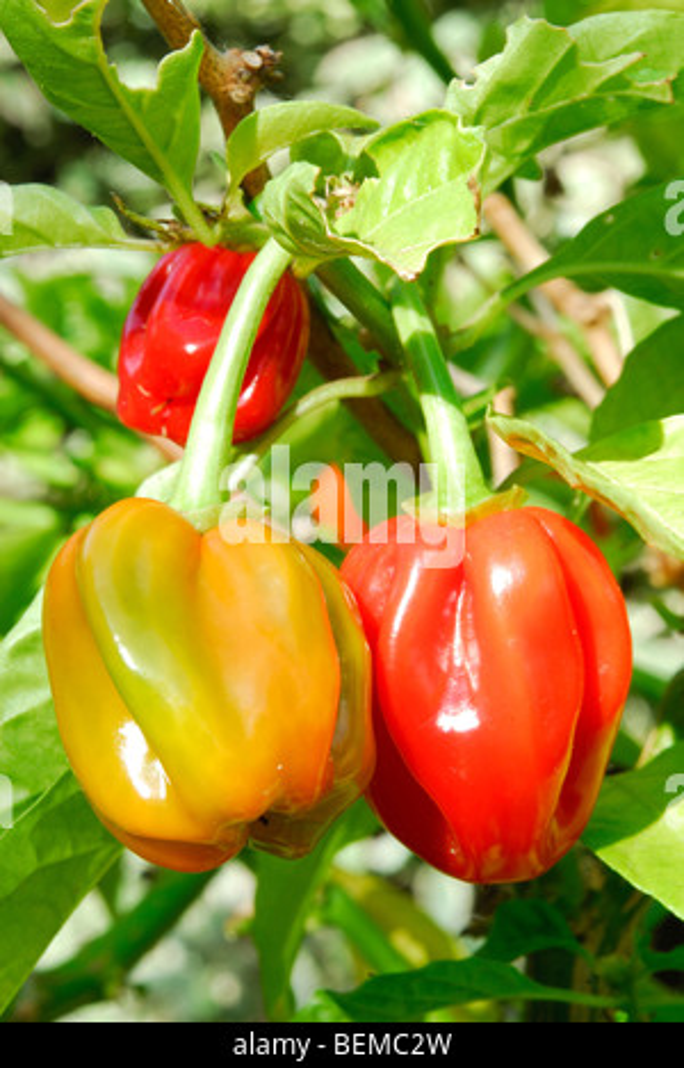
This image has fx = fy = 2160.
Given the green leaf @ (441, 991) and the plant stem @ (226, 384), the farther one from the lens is the green leaf.
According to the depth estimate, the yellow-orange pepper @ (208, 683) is 246 mm from the camera.
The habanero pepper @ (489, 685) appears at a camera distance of 255 mm.
